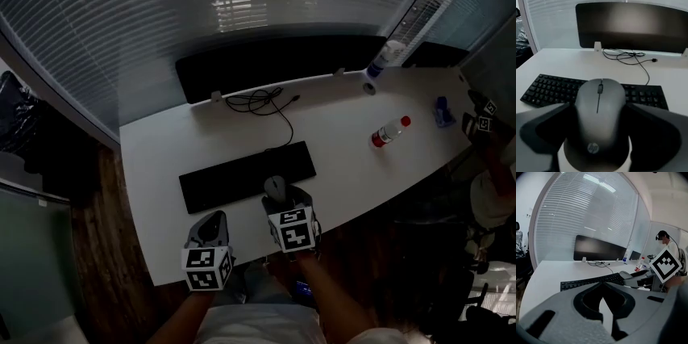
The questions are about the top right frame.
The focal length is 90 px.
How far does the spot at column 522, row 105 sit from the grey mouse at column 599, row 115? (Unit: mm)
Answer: Around 301 mm.
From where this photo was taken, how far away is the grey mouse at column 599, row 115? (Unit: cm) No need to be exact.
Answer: Around 9 cm.
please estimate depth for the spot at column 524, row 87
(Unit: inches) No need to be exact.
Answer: Around 12 in.
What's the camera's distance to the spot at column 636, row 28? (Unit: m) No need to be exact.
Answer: Around 0.36 m.
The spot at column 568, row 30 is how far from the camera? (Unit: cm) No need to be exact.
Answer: Around 44 cm.
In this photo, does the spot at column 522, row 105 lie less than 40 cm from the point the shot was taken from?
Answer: Yes.
